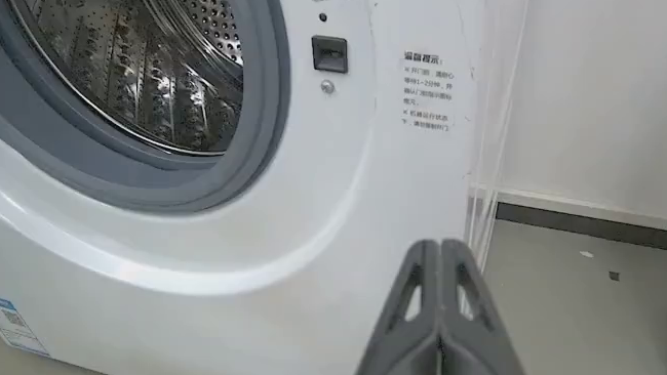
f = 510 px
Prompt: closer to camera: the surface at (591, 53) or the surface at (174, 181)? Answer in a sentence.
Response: The surface at (591, 53) and the surface at (174, 181) differ in depth, and the closer of them is the surface at (174, 181).

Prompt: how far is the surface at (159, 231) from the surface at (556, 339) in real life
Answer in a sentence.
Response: From the surface at (556, 339) to the surface at (159, 231) it is 55.6 cm.

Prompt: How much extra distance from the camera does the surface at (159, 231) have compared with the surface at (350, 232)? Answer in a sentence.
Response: With the surface at (350, 232) set to zero depth, the surface at (159, 231) sits at 12.6 cm.

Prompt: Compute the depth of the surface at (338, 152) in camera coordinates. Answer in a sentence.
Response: From the viewpoint of this photo, the surface at (338, 152) is 37.5 cm away.

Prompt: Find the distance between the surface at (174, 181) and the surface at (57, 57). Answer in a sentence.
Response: The real-world distance between the surface at (174, 181) and the surface at (57, 57) is approximately 22.2 cm.

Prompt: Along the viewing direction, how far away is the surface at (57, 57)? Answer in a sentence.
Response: From the viewpoint of this photo, the surface at (57, 57) is 58.6 cm away.

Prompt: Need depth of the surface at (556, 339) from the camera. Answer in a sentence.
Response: The surface at (556, 339) lies at roughly 69.4 cm from the camera.

